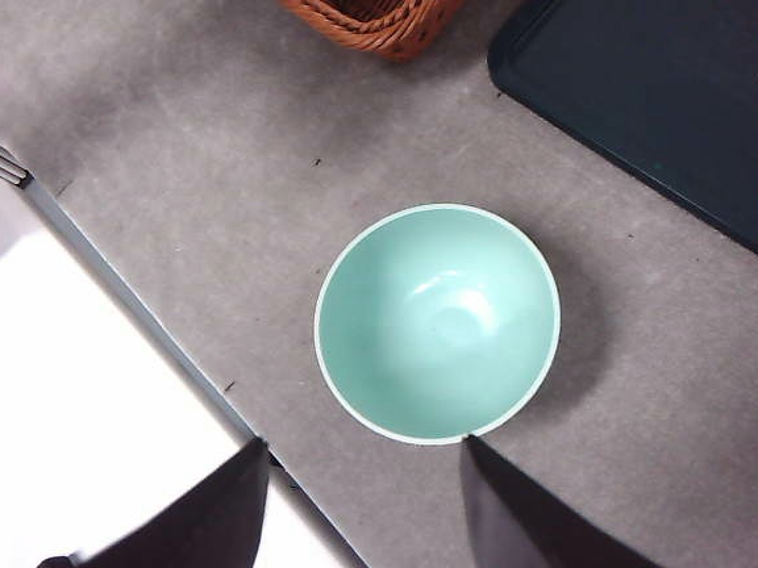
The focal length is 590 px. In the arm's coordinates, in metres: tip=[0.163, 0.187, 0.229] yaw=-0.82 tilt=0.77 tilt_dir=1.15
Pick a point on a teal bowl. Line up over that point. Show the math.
Teal bowl: at (437, 318)
Spot straight below the gripper: (501, 493)
Error right in the image ≈ -0.029 m
Error up in the image ≈ 0.095 m
Image right, in the arm's axes = (cos(yaw), sin(yaw)) = (cos(-0.82), sin(-0.82)) = (0.682, -0.731)
Image up, in the arm's axes = (-sin(yaw), cos(yaw)) = (0.731, 0.682)
Move = error right · image right + error up · image up = -0.029 · (0.682, -0.731) + 0.095 · (0.731, 0.682) = (0.050, 0.086) m
New position = tip + move = (0.163, 0.187) + (0.050, 0.086) = (0.213, 0.273) m
Distance to move = √(0.050² + 0.086²) = 0.099 m
Already lined up (within 0.02 m)? 0.099 ≥ 0.02, so no
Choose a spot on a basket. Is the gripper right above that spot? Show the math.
Basket: at (396, 29)
Spot straight below the gripper: (501, 493)
Error right in the image ≈ -0.032 m
Error up in the image ≈ 0.243 m
Image right, in the arm's axes = (cos(yaw), sin(yaw)) = (cos(-0.82), sin(-0.82)) = (0.682, -0.731)
Image up, in the arm's axes = (-sin(yaw), cos(yaw)) = (0.731, 0.682)
Move = error right · image right + error up · image up = -0.032 · (0.682, -0.731) + 0.243 · (0.731, 0.682) = (0.156, 0.189) m
New position = tip + move = (0.163, 0.187) + (0.156, 0.189) = (0.319, 0.376) m
Distance to move = √(0.156² + 0.189²) = 0.245 m
Lined up (within 0.02 m)? 0.245 ≥ 0.02, so no
